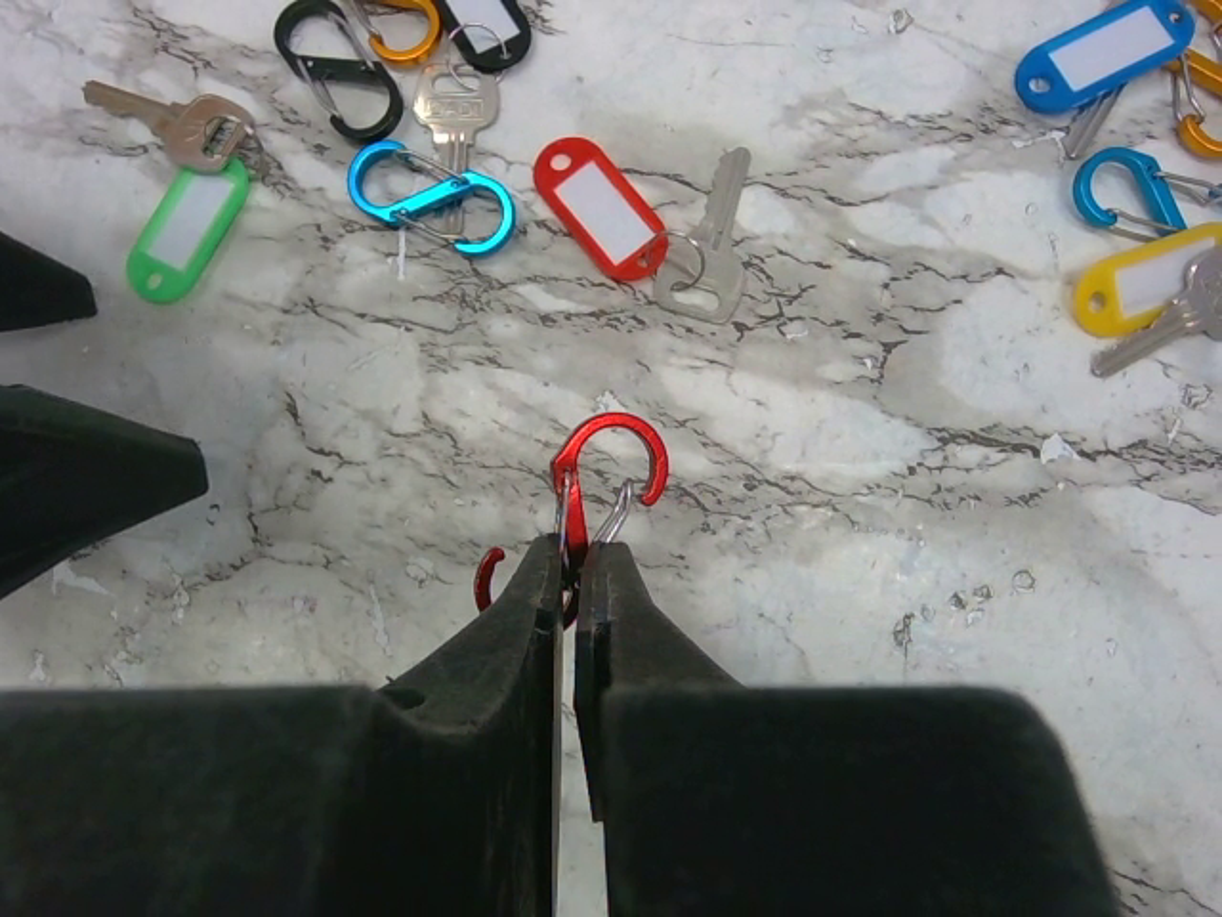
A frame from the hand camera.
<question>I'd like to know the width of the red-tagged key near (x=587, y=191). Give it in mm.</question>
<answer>22 mm.</answer>
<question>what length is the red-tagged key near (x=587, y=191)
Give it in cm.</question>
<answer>4.9 cm.</answer>
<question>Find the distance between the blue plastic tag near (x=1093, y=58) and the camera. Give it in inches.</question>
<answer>8.4 in.</answer>
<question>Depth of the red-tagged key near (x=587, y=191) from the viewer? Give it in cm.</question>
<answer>21.5 cm.</answer>
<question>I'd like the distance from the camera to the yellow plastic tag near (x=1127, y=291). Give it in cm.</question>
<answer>20.6 cm.</answer>
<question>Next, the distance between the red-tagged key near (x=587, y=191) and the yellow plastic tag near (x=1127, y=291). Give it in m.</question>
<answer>0.153 m.</answer>
